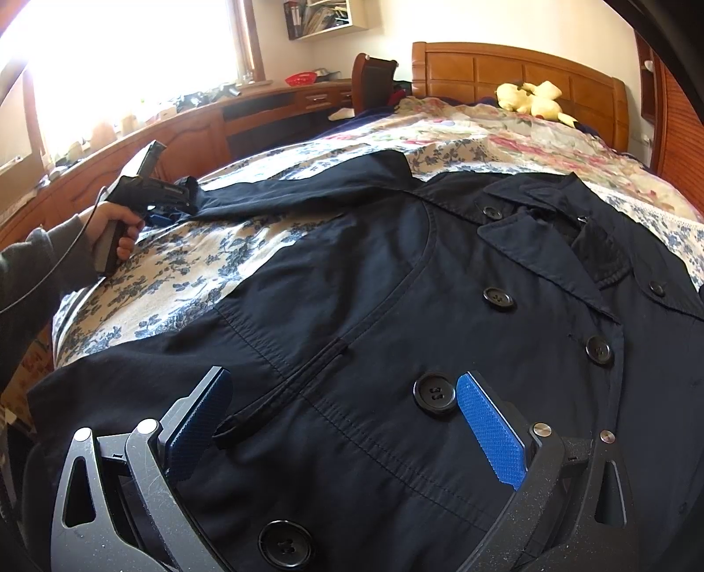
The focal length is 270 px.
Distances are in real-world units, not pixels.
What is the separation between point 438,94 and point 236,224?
1.669 m

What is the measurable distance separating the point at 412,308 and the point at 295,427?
10.3cm

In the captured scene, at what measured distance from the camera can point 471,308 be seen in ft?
0.544

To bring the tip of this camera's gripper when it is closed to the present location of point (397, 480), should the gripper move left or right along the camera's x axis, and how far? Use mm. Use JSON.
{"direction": "right", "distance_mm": 20}

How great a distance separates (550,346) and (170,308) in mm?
294

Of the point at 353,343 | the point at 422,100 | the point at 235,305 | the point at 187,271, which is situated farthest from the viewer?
the point at 422,100

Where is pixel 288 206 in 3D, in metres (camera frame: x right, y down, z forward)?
(-0.064, -0.097, 0.294)

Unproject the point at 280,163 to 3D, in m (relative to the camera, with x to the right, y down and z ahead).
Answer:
(-0.148, -0.294, 0.562)

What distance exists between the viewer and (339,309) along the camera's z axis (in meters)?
0.176

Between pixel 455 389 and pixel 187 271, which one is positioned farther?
pixel 187 271

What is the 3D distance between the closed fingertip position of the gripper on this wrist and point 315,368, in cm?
1.9

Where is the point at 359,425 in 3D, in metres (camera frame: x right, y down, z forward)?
(0.007, 0.060, 0.111)

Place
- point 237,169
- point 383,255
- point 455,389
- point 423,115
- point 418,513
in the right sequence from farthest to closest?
point 423,115, point 237,169, point 383,255, point 455,389, point 418,513

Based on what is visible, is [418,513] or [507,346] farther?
[507,346]

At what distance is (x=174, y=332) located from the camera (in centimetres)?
15.7

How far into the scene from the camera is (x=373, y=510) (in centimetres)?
7.9

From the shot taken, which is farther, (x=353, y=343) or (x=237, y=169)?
(x=237, y=169)

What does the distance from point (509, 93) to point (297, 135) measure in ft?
3.966

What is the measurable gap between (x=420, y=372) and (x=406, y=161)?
0.311 metres

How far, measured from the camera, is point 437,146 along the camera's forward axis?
45.7cm

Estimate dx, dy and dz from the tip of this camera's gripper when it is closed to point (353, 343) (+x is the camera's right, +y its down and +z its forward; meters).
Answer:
(0.004, -0.007, 0.023)

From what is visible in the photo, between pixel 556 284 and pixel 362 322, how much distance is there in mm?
164

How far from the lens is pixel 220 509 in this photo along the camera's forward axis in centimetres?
7.6

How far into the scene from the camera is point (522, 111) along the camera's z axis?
948mm

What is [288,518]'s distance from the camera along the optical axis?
7.6 cm

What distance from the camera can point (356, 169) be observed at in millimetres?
319

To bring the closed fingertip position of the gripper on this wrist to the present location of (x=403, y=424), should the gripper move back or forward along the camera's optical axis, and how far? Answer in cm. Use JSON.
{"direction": "back", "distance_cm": 1.9}
